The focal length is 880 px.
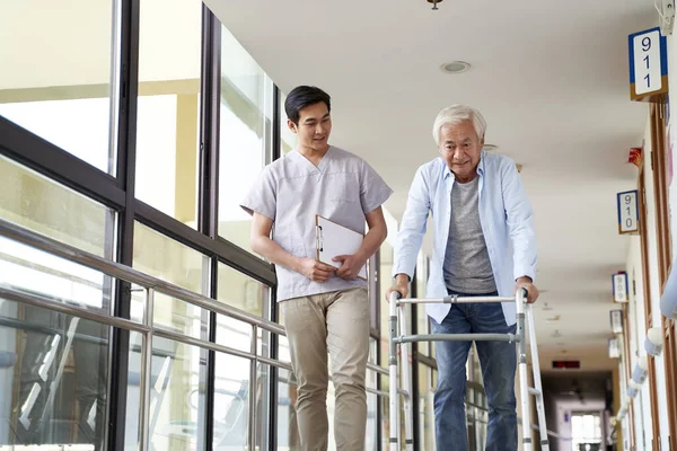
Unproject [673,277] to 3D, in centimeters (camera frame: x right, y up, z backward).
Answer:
(113, -18, -298)

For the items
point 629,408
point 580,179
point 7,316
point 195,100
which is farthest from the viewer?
point 629,408

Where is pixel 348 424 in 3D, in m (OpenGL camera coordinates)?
(0.03, -0.58, -2.58)

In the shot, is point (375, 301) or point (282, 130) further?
point (375, 301)

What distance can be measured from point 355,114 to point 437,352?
3.41 m

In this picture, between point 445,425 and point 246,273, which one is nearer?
point 445,425

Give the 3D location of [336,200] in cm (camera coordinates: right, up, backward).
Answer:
(-1, 8, -275)

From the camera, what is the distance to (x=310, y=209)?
2.75m

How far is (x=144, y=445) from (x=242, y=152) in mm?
2967

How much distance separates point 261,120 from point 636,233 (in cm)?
357

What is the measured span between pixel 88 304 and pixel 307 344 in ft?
3.48

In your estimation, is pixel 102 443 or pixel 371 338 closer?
pixel 102 443

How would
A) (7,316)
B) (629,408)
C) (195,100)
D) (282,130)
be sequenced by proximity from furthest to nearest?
(629,408) → (282,130) → (195,100) → (7,316)

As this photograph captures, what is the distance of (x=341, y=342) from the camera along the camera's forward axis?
2631mm

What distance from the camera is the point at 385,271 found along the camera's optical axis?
356 inches

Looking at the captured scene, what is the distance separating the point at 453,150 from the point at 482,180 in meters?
0.14

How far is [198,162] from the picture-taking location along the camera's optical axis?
15.1 feet

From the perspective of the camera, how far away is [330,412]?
6770 millimetres

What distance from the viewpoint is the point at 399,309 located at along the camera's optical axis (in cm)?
303

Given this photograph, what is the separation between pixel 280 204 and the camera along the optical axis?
279 cm

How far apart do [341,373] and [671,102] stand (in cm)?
247

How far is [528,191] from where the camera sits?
26.1 ft

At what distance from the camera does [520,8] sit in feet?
14.7
